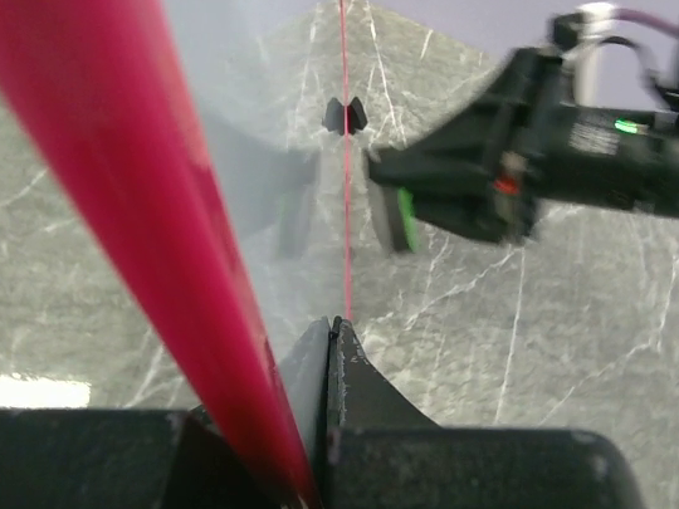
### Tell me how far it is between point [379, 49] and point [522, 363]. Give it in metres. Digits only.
0.374

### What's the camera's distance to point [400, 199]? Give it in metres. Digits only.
0.295

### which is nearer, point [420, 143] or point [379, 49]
point [420, 143]

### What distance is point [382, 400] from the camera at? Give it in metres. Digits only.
0.085

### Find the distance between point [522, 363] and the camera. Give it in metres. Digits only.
0.471

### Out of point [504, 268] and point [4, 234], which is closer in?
point [4, 234]

